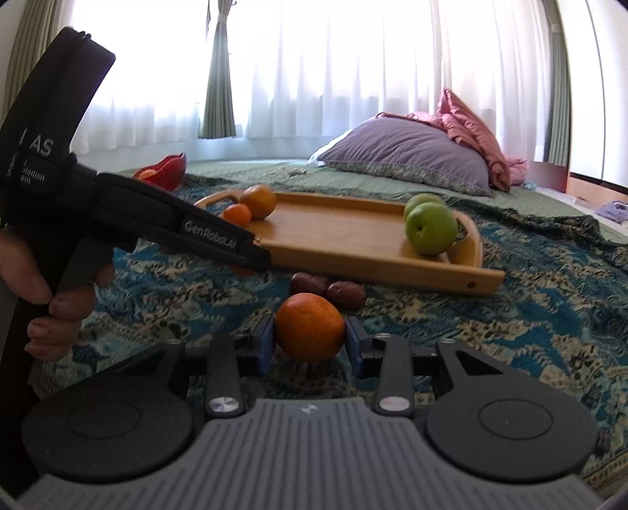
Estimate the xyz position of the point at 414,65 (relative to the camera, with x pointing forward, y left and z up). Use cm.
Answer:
(138.1, -60.7, 107.3)

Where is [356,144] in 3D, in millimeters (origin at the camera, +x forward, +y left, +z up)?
(1070, -181, 407)

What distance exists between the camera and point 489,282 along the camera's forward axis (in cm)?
21.9

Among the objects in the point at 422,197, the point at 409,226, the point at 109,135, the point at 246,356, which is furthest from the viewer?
the point at 109,135

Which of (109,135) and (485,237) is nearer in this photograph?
(485,237)

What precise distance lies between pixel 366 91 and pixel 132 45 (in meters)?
1.350

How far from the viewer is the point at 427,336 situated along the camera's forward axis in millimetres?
182

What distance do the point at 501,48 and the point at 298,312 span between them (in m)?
1.986

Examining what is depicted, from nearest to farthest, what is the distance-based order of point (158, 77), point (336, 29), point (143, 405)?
point (143, 405)
point (158, 77)
point (336, 29)

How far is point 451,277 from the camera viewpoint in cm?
22.9

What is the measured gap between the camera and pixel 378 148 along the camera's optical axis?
3.317ft

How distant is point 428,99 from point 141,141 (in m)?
1.592

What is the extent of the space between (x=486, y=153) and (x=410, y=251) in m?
0.873

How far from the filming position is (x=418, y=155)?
92.3 cm

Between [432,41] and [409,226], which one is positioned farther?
[432,41]

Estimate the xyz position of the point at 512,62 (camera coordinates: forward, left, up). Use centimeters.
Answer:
(116.4, -121.6, 112.7)

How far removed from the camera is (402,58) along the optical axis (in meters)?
1.388

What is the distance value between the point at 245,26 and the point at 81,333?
82.28 inches

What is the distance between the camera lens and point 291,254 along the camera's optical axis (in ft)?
0.877

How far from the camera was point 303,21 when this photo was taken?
143.9 cm

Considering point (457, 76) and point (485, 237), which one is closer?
point (485, 237)

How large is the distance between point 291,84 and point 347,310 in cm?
179.3

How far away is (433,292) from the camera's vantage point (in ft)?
0.791
